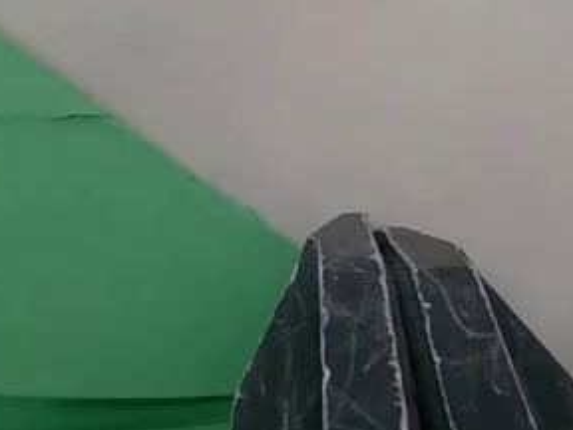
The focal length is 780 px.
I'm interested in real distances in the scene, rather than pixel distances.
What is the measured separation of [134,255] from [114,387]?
18mm

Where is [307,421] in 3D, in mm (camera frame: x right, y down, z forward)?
(2, 16, 63)

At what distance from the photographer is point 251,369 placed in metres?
0.07

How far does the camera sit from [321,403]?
6.4 centimetres

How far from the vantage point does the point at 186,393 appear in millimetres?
92

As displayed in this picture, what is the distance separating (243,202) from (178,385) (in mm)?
28

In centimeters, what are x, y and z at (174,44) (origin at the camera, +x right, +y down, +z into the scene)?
(-1.8, -2.8, 12.8)

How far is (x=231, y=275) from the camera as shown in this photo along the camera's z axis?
0.331 ft

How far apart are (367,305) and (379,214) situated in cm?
3.8

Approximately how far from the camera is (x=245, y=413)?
0.219ft

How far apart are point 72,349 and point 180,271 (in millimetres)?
16

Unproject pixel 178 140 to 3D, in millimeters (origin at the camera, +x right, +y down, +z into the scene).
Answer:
(-16, -11, 116)

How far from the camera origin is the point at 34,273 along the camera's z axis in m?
0.10

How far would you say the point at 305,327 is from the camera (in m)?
0.07

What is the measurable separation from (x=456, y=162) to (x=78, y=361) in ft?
0.19

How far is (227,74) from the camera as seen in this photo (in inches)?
4.89

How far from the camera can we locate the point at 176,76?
124mm
